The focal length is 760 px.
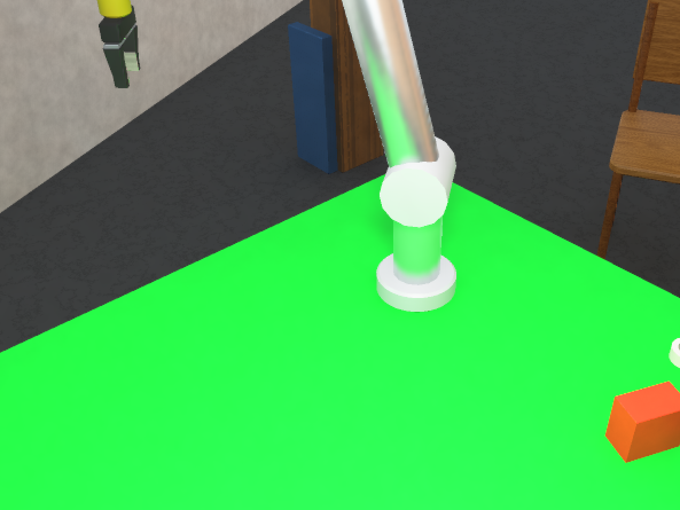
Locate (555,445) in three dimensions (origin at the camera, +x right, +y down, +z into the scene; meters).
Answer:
(0.268, 0.237, 0.934)

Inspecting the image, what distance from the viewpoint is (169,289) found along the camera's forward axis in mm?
1220

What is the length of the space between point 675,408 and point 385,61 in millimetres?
549

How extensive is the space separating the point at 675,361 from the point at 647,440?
0.612 feet

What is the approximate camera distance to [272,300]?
1186 mm

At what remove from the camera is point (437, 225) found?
1.098 meters

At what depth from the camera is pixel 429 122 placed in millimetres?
1022

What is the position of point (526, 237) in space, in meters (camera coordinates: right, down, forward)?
(0.323, -0.030, 1.299)

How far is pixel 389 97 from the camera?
98.0cm

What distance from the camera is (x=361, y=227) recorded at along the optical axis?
134.3cm

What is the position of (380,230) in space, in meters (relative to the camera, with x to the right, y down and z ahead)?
(0.071, -0.042, 1.332)

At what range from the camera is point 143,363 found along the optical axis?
3.556 ft

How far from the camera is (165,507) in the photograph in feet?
2.916

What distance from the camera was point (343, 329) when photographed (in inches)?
44.31
